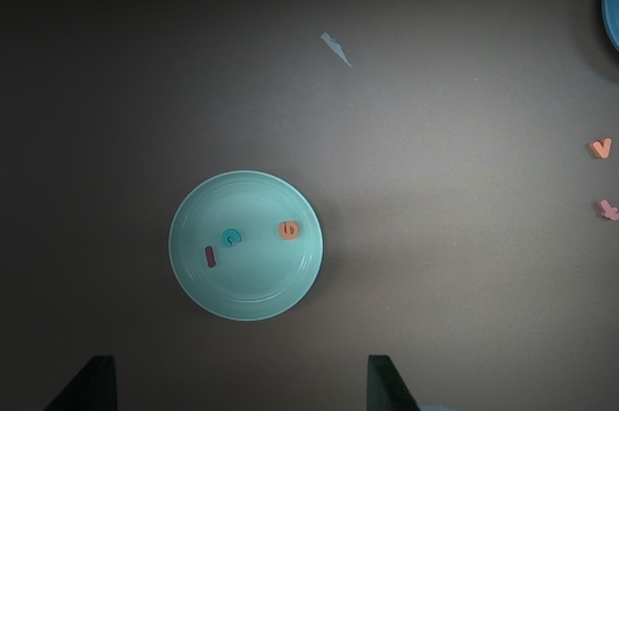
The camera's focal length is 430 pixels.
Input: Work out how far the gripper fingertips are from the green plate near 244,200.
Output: The green plate near 244,200 is 0.404 m away.
